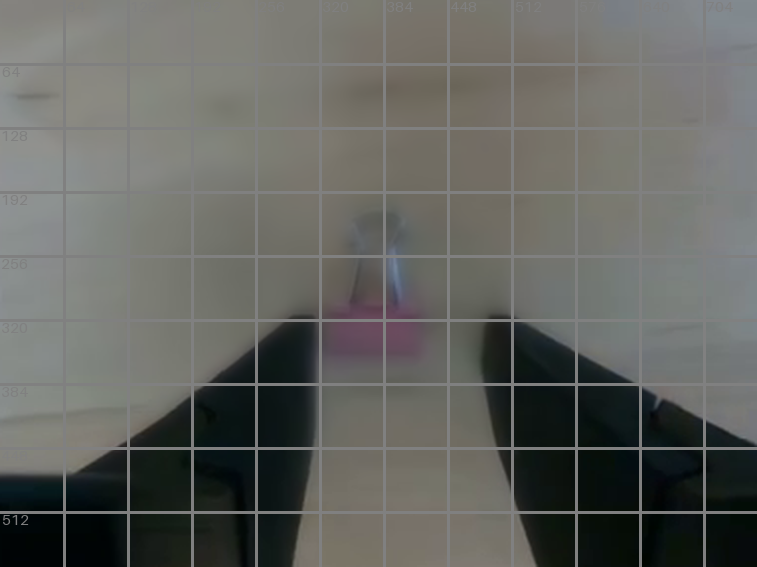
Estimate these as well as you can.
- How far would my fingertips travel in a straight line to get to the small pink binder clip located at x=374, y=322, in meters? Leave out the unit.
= 0.006
